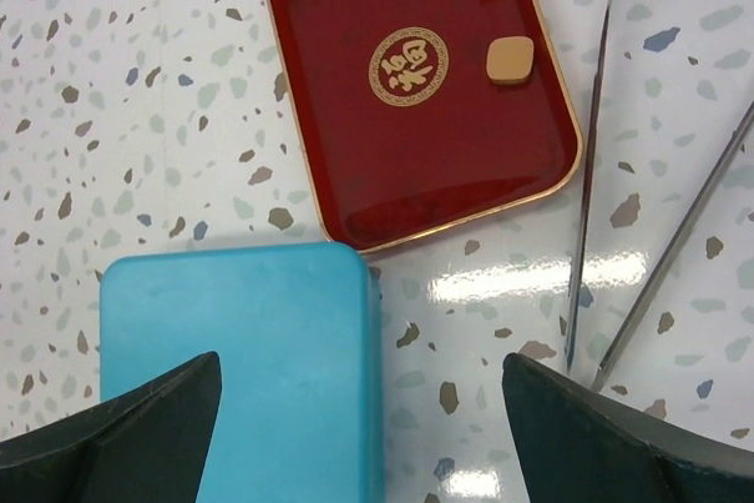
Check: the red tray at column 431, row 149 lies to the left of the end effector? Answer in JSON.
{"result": false}

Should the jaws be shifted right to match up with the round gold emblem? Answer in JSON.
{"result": true}

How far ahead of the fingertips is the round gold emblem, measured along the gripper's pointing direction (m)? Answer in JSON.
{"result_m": 0.258}

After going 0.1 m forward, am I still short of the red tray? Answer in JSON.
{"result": true}

